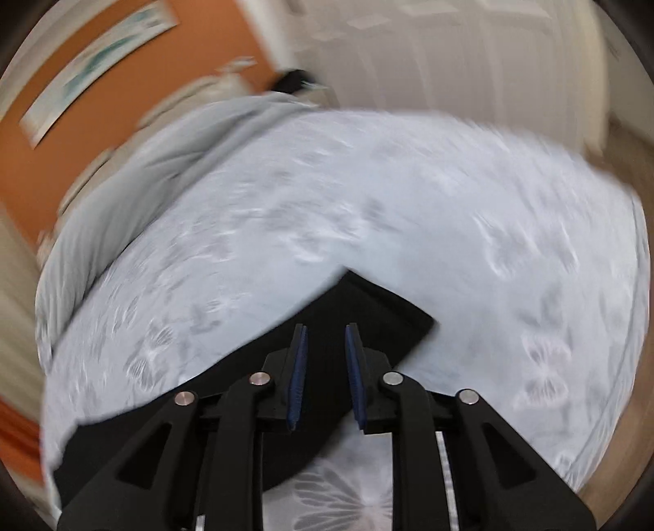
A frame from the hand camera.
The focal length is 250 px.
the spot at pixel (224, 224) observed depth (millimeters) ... 498
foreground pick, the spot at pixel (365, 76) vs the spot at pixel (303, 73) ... spot at pixel (365, 76)
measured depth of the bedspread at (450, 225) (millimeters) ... 280
